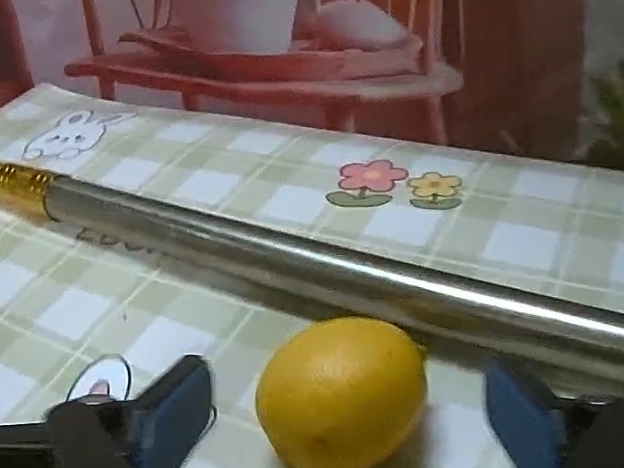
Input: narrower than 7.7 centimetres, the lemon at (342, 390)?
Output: Yes
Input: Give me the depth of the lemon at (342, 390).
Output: 21.0 centimetres
